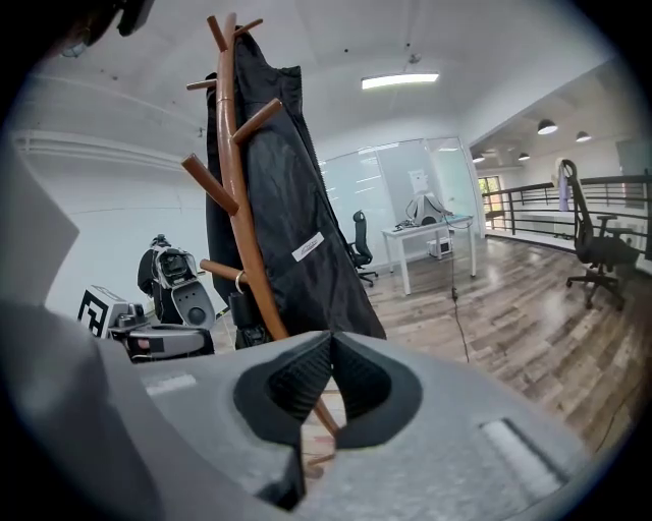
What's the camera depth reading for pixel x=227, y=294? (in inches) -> About 12.0 inches.
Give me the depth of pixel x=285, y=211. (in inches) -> About 8.1 inches.
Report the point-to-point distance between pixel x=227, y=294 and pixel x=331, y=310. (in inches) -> About 9.5 inches.
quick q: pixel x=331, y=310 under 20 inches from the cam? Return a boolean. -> True
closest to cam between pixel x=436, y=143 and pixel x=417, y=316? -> Pixel x=417, y=316.
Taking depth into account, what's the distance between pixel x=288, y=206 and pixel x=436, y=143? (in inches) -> About 164.0 inches.
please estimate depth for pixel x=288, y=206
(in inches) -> About 8.2 inches.
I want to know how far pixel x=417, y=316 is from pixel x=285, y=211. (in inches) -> About 63.0 inches.
